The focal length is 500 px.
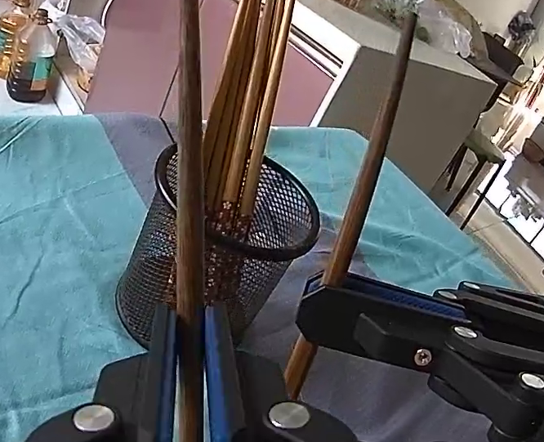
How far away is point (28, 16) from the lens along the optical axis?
60.40 inches

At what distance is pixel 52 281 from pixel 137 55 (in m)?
1.10

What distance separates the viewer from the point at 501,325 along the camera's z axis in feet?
0.53

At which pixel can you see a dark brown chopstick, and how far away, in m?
(189, 152), 0.119 m

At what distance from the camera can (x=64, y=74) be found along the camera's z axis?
1.65m

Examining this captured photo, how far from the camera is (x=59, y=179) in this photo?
1.066ft

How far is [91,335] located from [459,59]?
1124 millimetres

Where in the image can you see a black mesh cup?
(224, 252)

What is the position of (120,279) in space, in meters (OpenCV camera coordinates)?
(-0.087, 0.034, 0.282)

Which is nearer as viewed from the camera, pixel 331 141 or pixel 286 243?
pixel 286 243

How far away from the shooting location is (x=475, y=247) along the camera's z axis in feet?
1.75

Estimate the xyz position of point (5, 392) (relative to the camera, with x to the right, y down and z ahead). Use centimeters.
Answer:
(-12.1, 8.3, 20.1)

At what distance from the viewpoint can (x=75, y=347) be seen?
0.787 feet

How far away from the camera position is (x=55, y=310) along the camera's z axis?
25.1 centimetres

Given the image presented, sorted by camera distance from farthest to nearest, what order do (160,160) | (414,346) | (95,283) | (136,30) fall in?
(136,30)
(95,283)
(160,160)
(414,346)

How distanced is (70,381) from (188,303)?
0.14 meters

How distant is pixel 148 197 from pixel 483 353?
279 mm

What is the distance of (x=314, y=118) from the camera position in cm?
80.4

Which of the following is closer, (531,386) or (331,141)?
(531,386)
